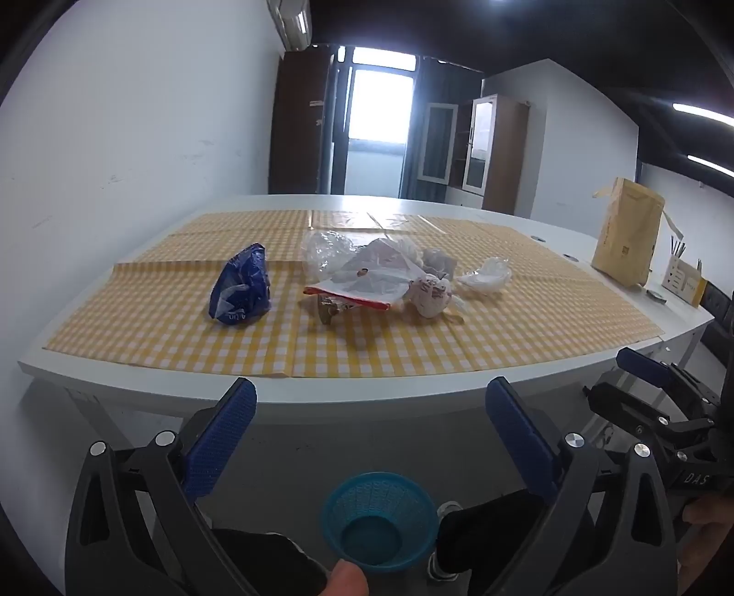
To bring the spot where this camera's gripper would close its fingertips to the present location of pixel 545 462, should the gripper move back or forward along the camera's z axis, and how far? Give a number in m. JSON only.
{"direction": "back", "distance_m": 0.069}

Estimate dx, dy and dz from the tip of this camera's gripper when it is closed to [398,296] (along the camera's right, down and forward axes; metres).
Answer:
(0.030, -0.041, 0.174)

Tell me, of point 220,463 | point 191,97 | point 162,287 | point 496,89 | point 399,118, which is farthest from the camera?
point 399,118

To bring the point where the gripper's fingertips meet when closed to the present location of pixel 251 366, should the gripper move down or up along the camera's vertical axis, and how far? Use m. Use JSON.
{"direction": "down", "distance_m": 0.028}

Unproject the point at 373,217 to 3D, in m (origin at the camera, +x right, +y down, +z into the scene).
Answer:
(0.007, -0.275, 0.882)

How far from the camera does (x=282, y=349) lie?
0.282 metres

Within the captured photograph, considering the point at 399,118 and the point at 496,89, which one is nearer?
the point at 496,89

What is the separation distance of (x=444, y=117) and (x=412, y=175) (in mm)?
922

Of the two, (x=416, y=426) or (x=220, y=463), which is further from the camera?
(x=416, y=426)

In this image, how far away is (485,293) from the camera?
0.444 metres

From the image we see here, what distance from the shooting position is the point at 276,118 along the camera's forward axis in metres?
2.041

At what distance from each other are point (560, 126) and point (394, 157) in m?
2.272

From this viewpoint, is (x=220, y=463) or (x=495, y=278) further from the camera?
(x=495, y=278)

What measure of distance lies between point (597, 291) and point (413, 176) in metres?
3.284

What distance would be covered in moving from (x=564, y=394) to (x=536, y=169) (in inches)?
82.51

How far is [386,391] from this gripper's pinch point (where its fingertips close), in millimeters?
128

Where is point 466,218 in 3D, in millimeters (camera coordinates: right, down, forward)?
(389, -342, 1064)

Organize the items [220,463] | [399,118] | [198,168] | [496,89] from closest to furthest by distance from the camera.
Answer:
[220,463] < [198,168] < [496,89] < [399,118]

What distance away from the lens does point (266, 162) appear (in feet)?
7.050

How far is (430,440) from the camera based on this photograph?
0.997 metres

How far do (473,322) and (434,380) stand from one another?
0.141 metres

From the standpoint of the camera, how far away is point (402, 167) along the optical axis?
3486mm

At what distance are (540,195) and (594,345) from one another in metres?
2.550

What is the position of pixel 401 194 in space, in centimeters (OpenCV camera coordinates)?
(40.9, -146.6, 360.2)

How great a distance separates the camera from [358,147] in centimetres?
341.3

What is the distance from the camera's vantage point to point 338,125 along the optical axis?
3099 mm

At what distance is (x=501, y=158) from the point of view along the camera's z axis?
2312mm
